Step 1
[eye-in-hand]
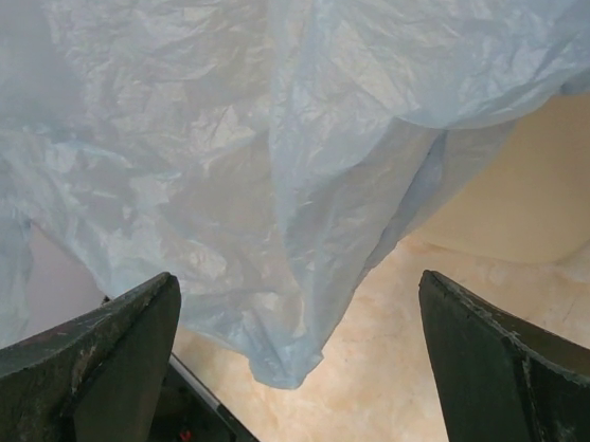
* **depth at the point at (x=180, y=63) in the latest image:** 199 millimetres.
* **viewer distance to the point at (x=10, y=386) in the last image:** 65 millimetres.
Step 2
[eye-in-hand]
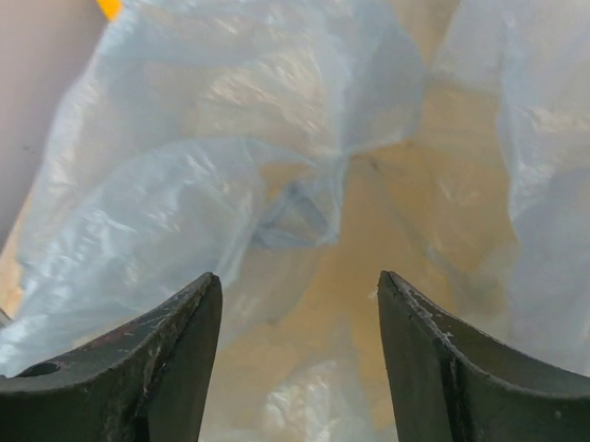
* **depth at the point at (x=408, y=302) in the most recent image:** 112 millimetres.
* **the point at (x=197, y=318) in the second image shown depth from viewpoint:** 114 millimetres.
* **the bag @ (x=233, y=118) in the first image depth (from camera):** 208 millimetres.
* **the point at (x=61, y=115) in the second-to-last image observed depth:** 213 millimetres.
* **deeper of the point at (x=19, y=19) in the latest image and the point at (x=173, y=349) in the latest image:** The point at (x=19, y=19) in the latest image.
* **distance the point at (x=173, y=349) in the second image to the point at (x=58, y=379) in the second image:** 30 millimetres.
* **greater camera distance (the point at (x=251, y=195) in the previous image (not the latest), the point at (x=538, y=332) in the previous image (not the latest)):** The point at (x=251, y=195) in the previous image (not the latest).
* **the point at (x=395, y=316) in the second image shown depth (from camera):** 122 millimetres.
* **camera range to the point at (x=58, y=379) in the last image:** 67 millimetres.
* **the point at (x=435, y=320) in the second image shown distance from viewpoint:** 100 millimetres.
